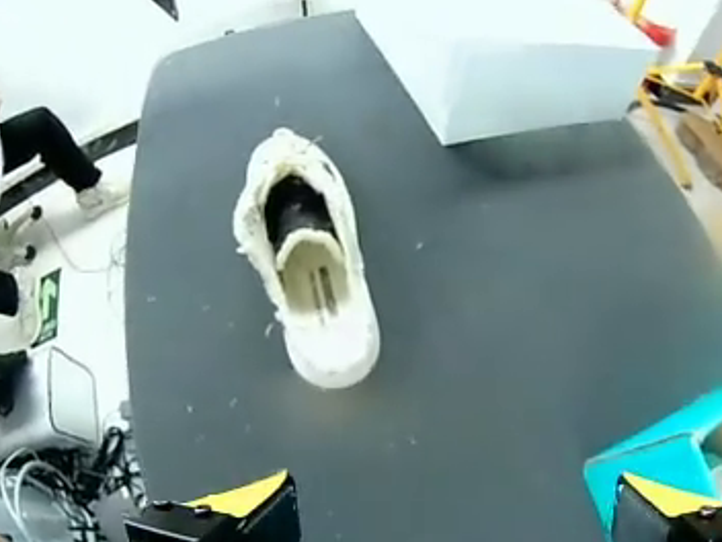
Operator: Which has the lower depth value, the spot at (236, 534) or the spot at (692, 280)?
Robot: spot at (236, 534)
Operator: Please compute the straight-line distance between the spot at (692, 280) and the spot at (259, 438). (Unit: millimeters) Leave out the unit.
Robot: 480
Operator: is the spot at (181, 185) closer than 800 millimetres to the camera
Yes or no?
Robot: yes
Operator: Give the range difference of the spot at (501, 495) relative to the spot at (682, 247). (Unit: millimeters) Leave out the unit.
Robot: -117
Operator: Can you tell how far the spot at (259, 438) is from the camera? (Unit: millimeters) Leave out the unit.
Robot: 333
